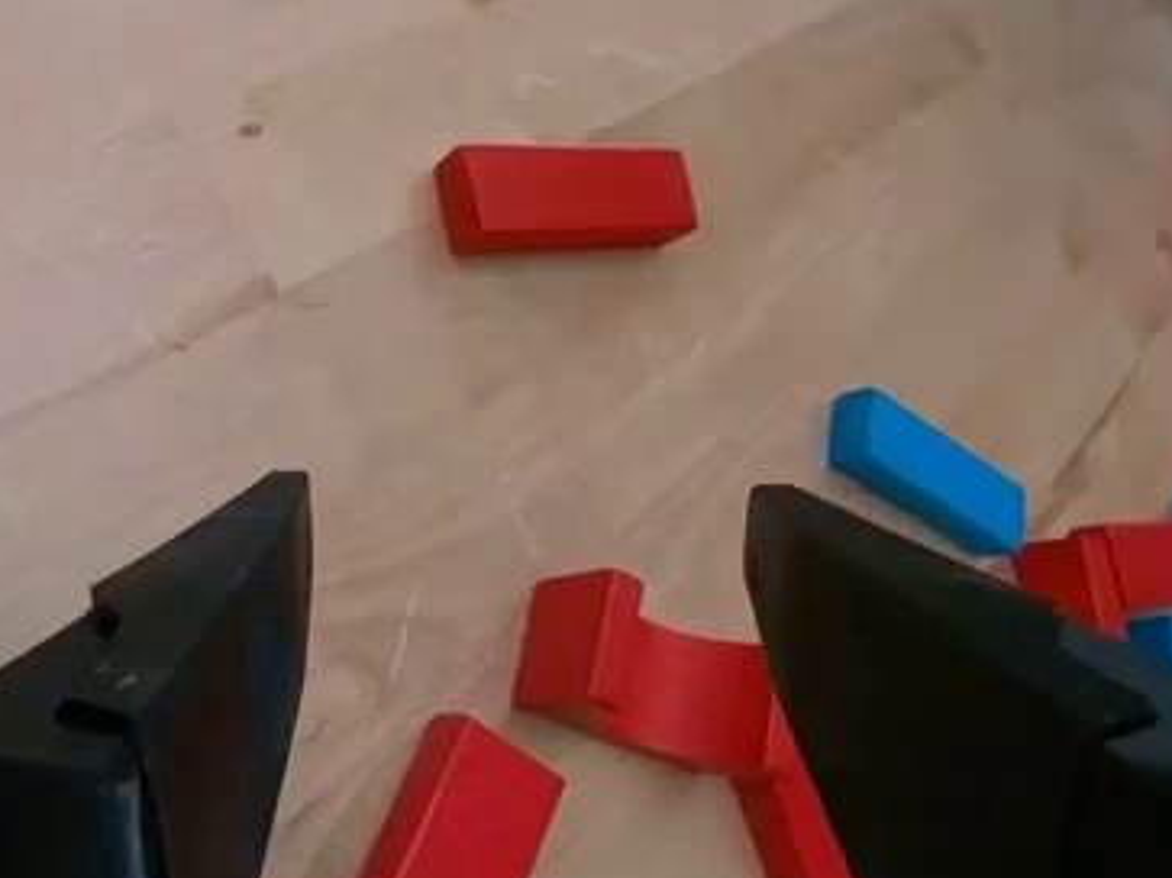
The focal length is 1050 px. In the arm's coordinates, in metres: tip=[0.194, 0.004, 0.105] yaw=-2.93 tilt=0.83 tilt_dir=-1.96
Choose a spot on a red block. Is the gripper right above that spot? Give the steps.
Red block: at (531, 198)
Spot straight below the gripper: (170, 609)
Offset right in the picture: about 0.080 m
Offset up in the picture: about 0.106 m
Picture right, in the arm's axes = (cos(yaw), sin(yaw)) = (cos(-2.93), sin(-2.93)) = (-0.978, -0.210)
Picture up, in the arm's axes = (-sin(yaw), cos(yaw)) = (0.210, -0.978)
Move = offset right * picture right + offset up * picture up = 0.080 * (-0.978, -0.210) + 0.106 * (0.210, -0.978) = (-0.056, -0.120) m
New position = tip + move = (0.194, 0.004) + (-0.056, -0.120) = (0.138, -0.116) m
Distance to move = sqrt((-0.056)^2 + (-0.120)^2) = 0.132 m
Lined up (within 0.02 m)? 0.132 >= 0.02, so no
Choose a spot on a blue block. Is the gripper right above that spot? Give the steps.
Blue block: at (889, 447)
Spot straight below the gripper: (170, 609)
Offset right in the picture: about 0.210 m
Offset up in the picture: about 0.055 m
Picture right, in the arm's axes = (cos(yaw), sin(yaw)) = (cos(-2.93), sin(-2.93)) = (-0.978, -0.210)
Picture up, in the arm's axes = (-sin(yaw), cos(yaw)) = (0.210, -0.978)
Move = offset right * picture right + offset up * picture up = 0.210 * (-0.978, -0.210) + 0.055 * (0.210, -0.978) = (-0.194, -0.098) m
New position = tip + move = (0.194, 0.004) + (-0.194, -0.098) = (0.000, -0.094) m
Distance to move = sqrt((-0.194)^2 + (-0.098)^2) = 0.217 m
Lined up (within 0.02 m)? 0.217 >= 0.02, so no
